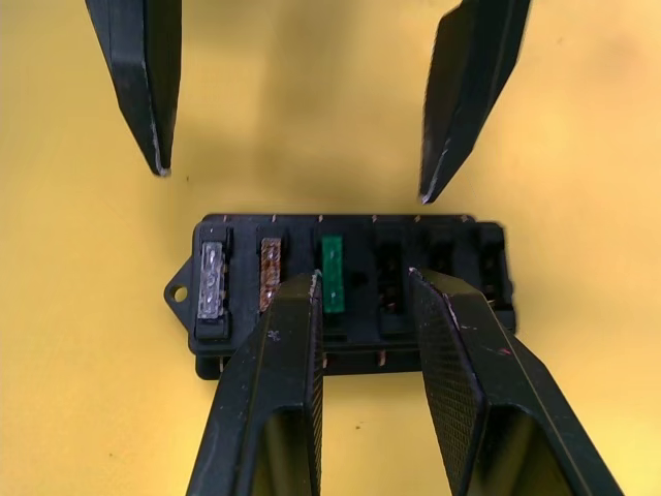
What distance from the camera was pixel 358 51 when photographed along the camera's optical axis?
166 mm

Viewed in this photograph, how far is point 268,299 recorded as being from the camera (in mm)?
106

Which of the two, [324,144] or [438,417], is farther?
[324,144]

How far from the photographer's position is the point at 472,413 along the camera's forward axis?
0.198 feet

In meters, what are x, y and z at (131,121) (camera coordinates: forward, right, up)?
(0.094, -0.047, 0.029)

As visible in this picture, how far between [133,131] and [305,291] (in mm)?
57

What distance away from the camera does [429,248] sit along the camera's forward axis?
12.0cm

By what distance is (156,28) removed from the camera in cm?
8.9

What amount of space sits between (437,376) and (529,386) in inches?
0.76

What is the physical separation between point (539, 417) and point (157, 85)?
0.101 meters

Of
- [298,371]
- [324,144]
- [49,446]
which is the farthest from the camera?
[324,144]

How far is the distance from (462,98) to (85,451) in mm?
144

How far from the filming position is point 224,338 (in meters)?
0.101

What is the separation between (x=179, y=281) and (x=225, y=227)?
0.027m

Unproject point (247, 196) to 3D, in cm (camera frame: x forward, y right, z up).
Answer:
(14.4, -3.0, 1.7)

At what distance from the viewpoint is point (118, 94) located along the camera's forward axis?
0.091m

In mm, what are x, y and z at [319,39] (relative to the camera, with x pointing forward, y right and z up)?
(164, -5, 84)

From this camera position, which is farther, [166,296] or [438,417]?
[166,296]

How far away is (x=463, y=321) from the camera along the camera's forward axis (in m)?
0.070

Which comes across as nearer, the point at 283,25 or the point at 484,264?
the point at 484,264

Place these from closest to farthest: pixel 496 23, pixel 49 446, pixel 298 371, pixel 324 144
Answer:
1. pixel 298 371
2. pixel 496 23
3. pixel 49 446
4. pixel 324 144

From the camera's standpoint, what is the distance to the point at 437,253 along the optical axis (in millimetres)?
122

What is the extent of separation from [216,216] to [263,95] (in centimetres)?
5.5
